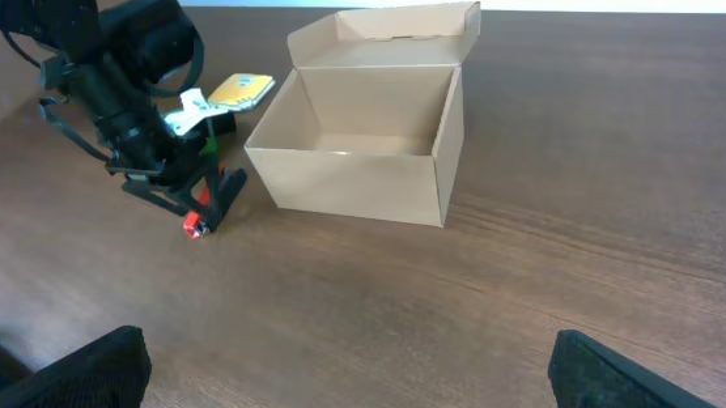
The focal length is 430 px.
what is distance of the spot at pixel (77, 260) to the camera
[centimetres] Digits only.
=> 51.5
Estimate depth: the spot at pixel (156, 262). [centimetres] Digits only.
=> 48.5
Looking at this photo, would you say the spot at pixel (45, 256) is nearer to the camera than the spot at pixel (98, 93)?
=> no
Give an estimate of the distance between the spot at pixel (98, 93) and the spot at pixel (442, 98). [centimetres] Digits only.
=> 34.0
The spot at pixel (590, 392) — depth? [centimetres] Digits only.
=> 8.2
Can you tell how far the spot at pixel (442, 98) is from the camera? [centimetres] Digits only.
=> 46.8
